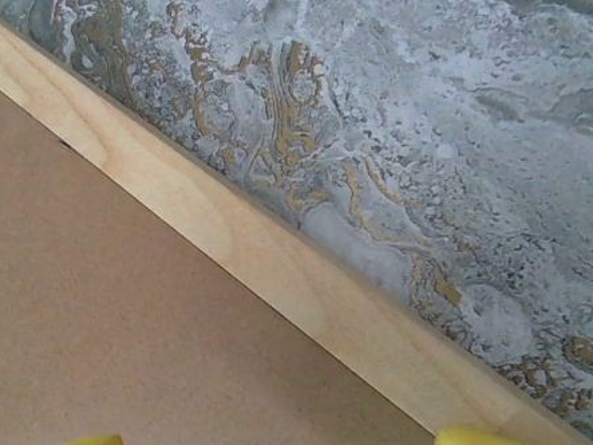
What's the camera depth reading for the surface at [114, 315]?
13.8 centimetres
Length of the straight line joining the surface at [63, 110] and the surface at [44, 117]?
0.7 centimetres
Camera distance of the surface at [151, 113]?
14.4 centimetres
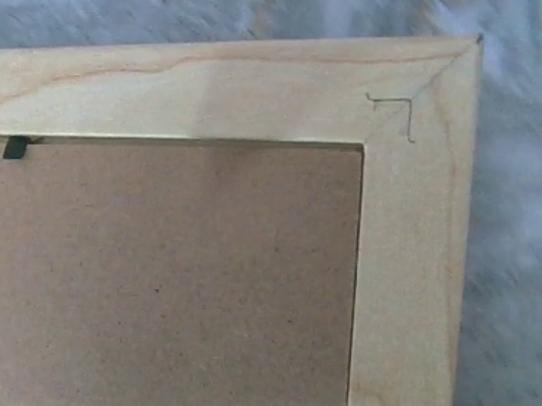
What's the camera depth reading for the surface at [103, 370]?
10.4 centimetres
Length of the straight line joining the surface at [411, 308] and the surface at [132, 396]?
5.5 centimetres
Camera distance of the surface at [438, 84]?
8.3 centimetres
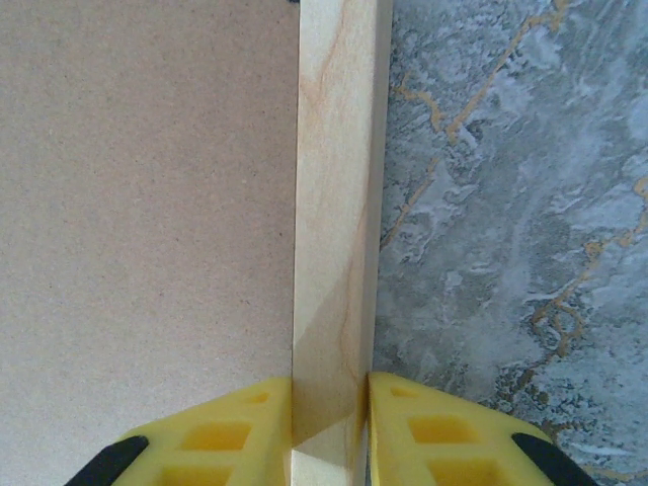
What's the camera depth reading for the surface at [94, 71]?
10.9 centimetres
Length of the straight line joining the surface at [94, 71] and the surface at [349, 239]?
8.8 centimetres
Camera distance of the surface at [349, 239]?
8.1 centimetres
